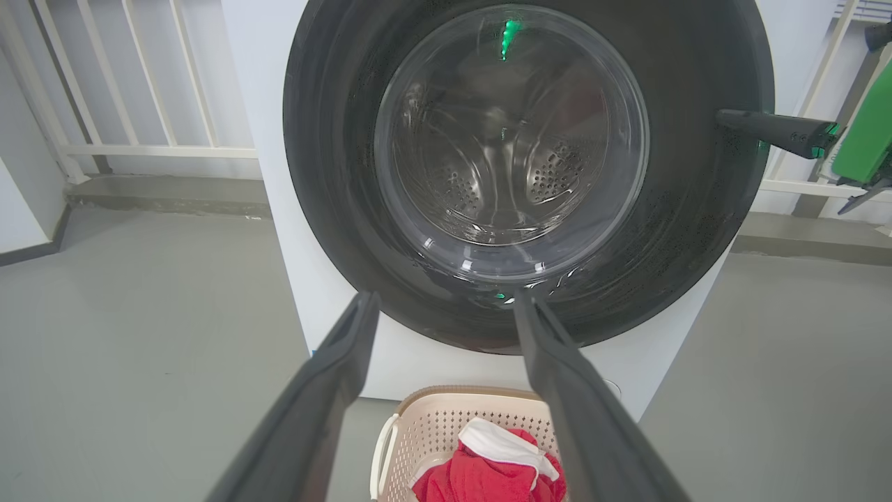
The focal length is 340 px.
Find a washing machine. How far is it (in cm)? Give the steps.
Pixel: (497, 152)
Endpoints: (272, 209), (748, 209)
Size in pixels = 748 - 272 = 476 px
True size: about 54.7 cm
Depth = focal length * true size / size in pixels = 340 * 54.7 / 476 = 39.1 cm
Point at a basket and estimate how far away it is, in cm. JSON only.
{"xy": [419, 433], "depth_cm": 53.0}
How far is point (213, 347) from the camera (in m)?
0.788
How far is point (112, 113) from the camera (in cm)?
129.2
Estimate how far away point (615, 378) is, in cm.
54.8
